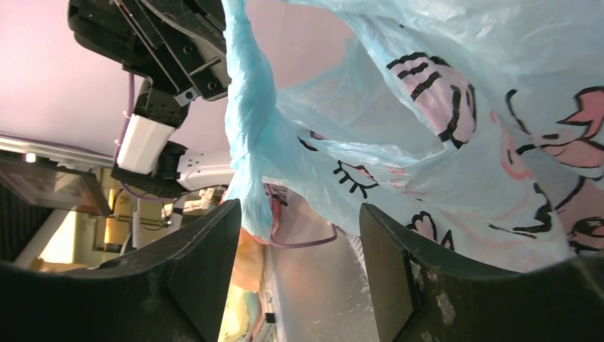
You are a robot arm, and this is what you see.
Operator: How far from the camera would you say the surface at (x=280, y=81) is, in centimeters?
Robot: ~78.3 centimeters
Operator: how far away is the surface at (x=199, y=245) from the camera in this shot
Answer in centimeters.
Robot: ~9.3 centimeters
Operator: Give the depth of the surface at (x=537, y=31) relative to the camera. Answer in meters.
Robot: ~0.093 meters
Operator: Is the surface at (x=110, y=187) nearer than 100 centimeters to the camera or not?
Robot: Yes
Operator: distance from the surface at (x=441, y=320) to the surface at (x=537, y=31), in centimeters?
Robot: ~9.0 centimeters
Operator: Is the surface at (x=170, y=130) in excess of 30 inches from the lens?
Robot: No
